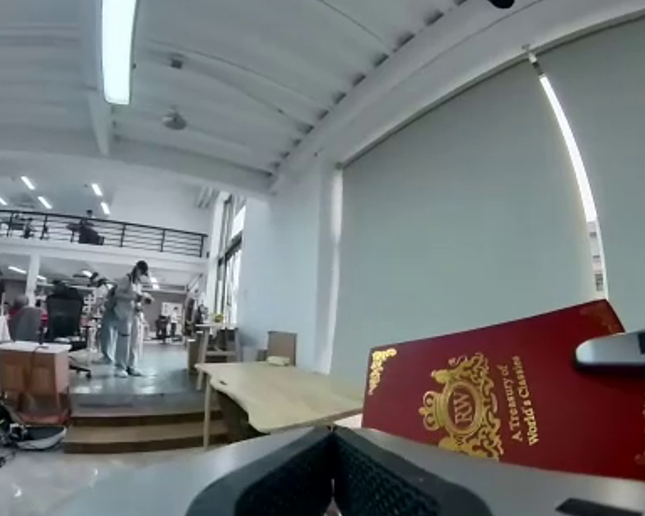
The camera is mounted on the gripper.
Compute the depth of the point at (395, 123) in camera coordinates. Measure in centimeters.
Around 179.1 centimeters.
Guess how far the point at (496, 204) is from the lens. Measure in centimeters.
Around 116.5 centimeters.
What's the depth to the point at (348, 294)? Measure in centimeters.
Around 199.5 centimeters.
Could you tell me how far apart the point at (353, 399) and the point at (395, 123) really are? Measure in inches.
Around 73.5 inches.
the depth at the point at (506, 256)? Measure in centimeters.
Around 108.3 centimeters.
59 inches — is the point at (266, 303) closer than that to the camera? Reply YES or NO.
NO.
